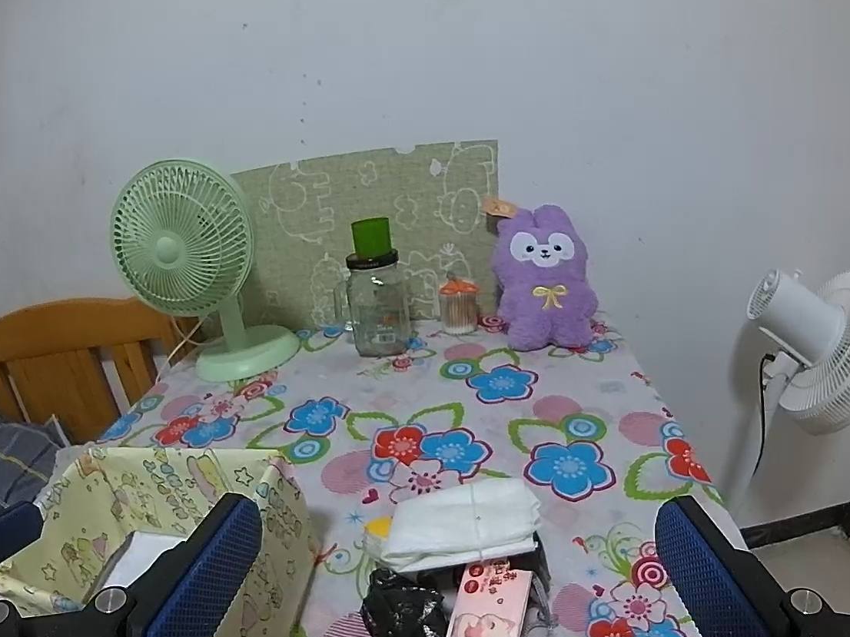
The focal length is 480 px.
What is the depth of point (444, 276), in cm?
76.3
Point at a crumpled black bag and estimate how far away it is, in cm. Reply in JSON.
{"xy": [405, 622], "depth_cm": 24.6}
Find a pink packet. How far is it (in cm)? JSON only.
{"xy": [486, 629], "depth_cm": 22.7}
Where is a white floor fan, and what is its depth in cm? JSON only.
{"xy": [824, 353], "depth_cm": 58.3}
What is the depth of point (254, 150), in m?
0.670
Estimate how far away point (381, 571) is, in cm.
29.2
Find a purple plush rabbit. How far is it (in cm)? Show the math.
Pixel: (547, 283)
Edges: (500, 287), (587, 274)
Apparent size = sqrt((587 - 500)^2 + (287 - 274)^2) = 88 px
True size ≈ 12.7 cm
Distance = focal length * true size / apparent size = 480 * 12.7 / 88 = 69.3 cm
